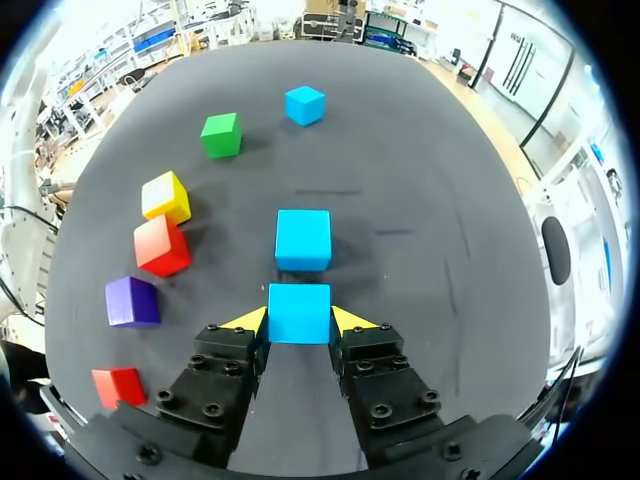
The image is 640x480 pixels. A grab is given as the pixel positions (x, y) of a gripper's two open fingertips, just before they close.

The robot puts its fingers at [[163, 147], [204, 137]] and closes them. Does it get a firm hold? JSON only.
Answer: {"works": false, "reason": "misses"}

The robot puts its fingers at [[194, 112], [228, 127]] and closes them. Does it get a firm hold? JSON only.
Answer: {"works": false, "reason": "finger_hits_object"}

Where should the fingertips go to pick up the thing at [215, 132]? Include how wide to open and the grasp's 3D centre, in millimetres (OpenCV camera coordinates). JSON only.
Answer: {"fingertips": [[200, 145], [251, 137]], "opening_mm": 52, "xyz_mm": [-78, -87, 178]}

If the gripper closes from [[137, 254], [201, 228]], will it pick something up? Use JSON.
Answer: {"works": true}

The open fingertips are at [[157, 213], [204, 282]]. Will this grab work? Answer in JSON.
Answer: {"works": false, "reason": "blocked"}

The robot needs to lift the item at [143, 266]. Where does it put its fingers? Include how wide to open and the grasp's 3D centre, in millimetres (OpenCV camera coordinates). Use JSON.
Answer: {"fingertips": [[130, 254], [216, 248]], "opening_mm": 83, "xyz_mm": [-102, 14, 131]}

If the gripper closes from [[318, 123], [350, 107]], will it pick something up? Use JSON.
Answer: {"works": false, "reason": "slips"}

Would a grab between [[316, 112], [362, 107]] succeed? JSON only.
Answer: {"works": false, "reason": "finger_hits_object"}

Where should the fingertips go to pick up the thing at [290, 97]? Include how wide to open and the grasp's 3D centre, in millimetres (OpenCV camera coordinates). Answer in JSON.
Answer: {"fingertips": [[278, 118], [327, 104]], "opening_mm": 62, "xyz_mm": [-2, -132, 201]}

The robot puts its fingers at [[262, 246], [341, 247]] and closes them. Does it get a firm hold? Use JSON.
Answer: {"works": true}

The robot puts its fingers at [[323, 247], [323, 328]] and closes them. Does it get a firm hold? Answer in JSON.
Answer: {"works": false, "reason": "finger_hits_object"}

